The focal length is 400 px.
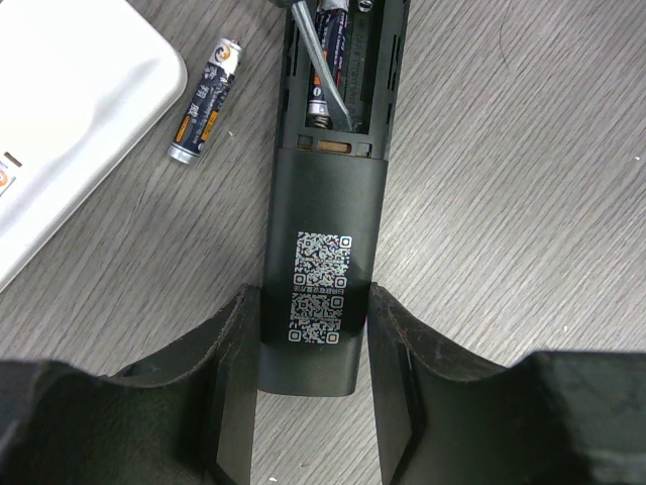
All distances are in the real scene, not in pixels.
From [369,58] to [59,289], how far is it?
13.7cm

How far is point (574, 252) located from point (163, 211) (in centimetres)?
16.6

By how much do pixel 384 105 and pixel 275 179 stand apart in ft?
0.144

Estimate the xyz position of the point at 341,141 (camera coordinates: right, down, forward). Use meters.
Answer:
(0.006, -0.034, 0.131)

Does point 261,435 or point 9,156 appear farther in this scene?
point 261,435

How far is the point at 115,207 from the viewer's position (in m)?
0.140

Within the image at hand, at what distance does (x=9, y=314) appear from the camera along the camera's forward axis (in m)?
0.143

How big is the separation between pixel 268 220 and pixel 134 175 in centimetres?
5.0

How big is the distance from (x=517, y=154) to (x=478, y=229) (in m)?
0.033

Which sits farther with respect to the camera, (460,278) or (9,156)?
(460,278)

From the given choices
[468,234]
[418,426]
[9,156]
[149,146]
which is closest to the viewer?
[418,426]

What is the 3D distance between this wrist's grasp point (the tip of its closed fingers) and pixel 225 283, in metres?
0.034

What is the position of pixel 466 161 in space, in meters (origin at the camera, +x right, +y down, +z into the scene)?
(0.055, -0.032, 0.152)

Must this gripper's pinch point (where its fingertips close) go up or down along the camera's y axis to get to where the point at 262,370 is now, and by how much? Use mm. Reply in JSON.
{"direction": "down", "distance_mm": 27}

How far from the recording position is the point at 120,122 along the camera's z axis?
0.119 metres

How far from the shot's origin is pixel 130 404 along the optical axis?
4.6 cm

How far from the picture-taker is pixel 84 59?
112mm

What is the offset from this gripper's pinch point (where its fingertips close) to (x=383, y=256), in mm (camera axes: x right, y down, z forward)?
(26, -14, 6)

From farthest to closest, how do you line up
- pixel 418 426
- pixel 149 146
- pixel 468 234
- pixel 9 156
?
pixel 468 234 → pixel 149 146 → pixel 9 156 → pixel 418 426

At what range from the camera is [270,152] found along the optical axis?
14.2cm

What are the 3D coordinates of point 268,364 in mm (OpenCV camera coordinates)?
(-20, 43, 143)

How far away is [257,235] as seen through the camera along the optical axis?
0.148m

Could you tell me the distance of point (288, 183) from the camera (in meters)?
0.132

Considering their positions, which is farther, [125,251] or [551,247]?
[551,247]

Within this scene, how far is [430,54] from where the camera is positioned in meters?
0.142

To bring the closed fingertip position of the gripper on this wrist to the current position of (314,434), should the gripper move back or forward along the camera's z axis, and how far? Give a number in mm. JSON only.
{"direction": "forward", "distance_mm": 19}

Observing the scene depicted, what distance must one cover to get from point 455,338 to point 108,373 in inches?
5.52
